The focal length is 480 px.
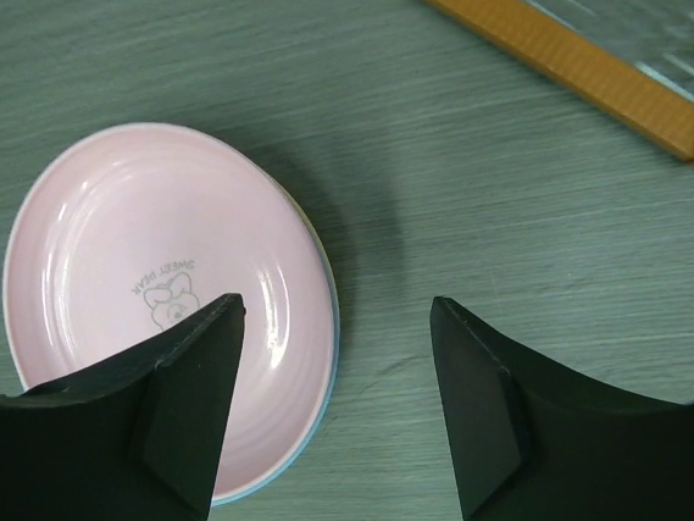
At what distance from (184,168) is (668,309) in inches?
10.14

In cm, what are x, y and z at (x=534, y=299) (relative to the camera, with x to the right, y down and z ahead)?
(10.0, 2.1, 25.5)

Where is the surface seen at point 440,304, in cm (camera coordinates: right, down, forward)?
(2.7, 1.3, 13.7)

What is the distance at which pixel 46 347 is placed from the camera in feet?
0.903

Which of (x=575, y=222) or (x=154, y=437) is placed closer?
(x=154, y=437)

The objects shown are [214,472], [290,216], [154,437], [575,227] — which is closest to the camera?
[154,437]

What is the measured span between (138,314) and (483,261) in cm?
19.4

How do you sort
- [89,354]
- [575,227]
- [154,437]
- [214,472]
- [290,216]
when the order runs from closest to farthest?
[154,437]
[214,472]
[290,216]
[575,227]
[89,354]

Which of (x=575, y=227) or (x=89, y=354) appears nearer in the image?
(x=575, y=227)

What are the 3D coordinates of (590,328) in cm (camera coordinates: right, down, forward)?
(12.8, 3.6, 25.1)

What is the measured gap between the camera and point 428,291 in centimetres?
26.4

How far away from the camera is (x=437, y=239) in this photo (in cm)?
26.0

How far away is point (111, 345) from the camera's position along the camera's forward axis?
27.4cm

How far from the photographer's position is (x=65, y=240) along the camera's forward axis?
0.267 m

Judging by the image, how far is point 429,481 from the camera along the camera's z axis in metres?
0.276

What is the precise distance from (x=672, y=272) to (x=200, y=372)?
0.240 metres

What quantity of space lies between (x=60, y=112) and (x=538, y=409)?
32.5cm

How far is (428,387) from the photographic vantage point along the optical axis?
27.0 cm

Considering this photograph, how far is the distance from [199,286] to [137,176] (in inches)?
2.63

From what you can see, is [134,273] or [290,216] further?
[134,273]

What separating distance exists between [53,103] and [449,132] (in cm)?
24.4

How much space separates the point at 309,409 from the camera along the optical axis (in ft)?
0.746

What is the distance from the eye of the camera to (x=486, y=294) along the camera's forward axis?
0.849 ft
